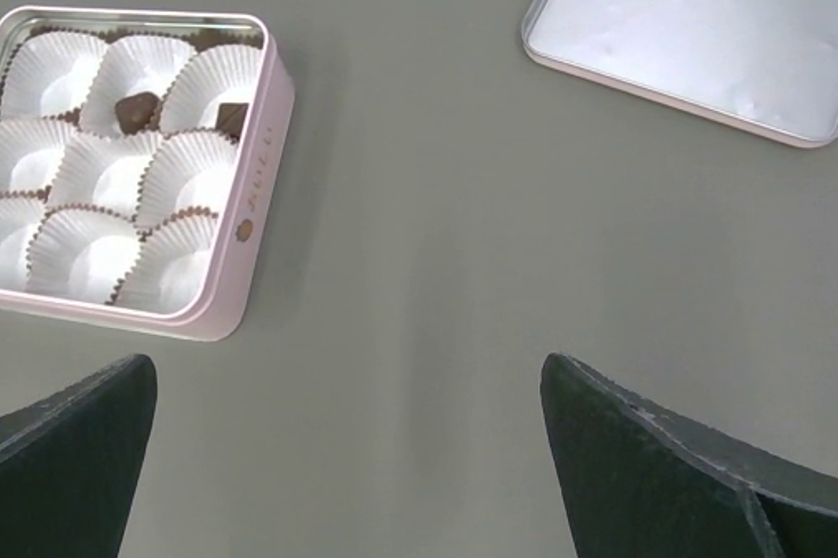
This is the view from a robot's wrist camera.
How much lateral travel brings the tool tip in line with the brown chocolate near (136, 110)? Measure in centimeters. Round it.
left: 14 centimeters

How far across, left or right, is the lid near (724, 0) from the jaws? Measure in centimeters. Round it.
right: 22 centimeters

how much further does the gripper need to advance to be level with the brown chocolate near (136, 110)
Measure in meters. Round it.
around 0.26 meters

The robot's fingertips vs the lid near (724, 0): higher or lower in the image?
lower

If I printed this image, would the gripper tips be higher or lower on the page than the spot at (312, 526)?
higher

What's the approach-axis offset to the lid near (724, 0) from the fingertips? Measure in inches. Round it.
around 11 inches

